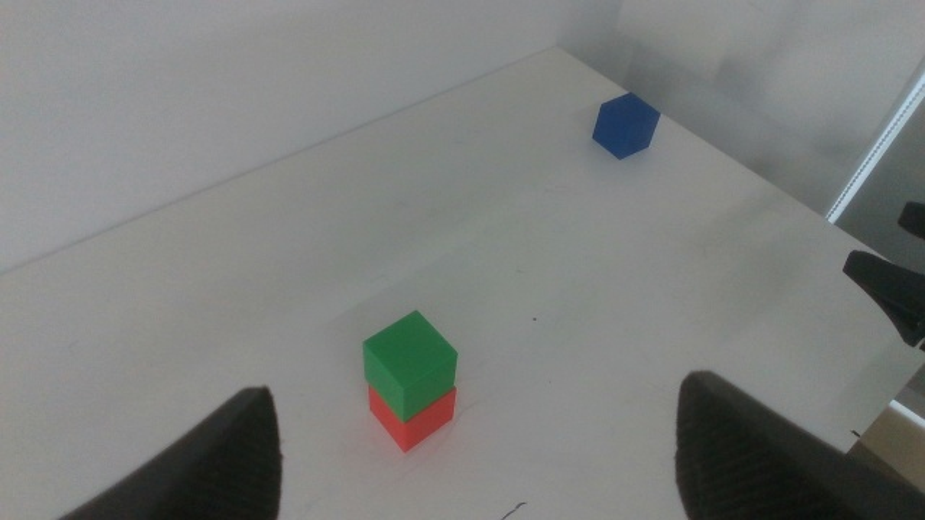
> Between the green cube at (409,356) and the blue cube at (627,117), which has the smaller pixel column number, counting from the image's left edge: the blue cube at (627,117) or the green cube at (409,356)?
the green cube
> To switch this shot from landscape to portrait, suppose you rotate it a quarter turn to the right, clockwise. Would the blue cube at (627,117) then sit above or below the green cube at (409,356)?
below
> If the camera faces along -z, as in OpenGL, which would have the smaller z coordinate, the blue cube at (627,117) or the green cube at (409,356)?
the blue cube
